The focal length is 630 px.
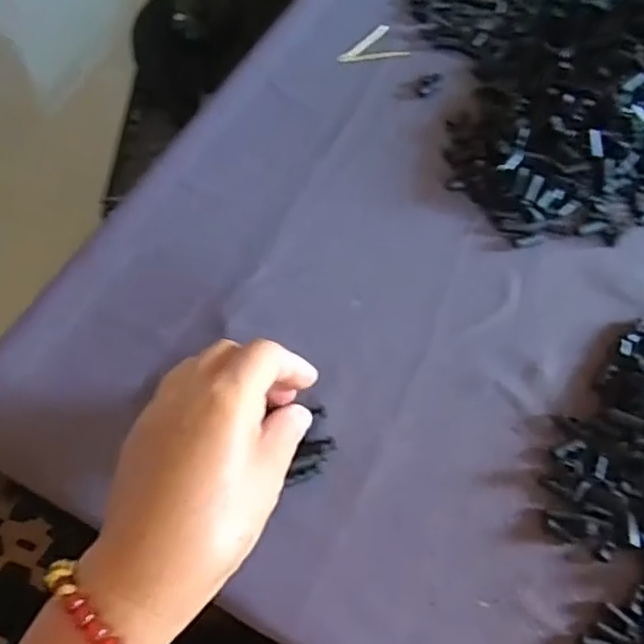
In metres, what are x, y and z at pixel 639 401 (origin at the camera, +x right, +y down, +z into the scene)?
(0.181, 0.045, 0.358)

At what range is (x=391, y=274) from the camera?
0.429 meters

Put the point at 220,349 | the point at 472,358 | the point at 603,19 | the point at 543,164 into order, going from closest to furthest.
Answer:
1. the point at 220,349
2. the point at 472,358
3. the point at 543,164
4. the point at 603,19

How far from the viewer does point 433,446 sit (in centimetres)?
36.5

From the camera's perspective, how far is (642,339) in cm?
38.6

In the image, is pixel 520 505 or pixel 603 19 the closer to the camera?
pixel 520 505

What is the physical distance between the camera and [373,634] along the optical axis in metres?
0.318

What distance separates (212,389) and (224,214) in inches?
7.51

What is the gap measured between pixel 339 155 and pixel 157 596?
1.120ft

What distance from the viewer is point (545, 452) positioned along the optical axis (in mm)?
357

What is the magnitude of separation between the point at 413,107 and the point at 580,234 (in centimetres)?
16.8

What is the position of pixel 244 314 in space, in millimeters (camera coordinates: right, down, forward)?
(-51, -5, 414)

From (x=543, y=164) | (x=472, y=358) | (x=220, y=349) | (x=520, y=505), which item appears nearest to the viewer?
(x=220, y=349)

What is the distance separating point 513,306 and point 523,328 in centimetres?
1.7

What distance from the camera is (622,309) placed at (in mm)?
400

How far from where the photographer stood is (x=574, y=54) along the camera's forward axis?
477mm

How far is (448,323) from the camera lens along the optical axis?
408 millimetres

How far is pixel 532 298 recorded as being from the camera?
0.413m

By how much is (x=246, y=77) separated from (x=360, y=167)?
13.0 cm

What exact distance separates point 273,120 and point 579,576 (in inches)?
14.78

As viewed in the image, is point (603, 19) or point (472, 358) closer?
point (472, 358)

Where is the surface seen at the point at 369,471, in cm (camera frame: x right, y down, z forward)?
(2.7, 8.5, 35.7)
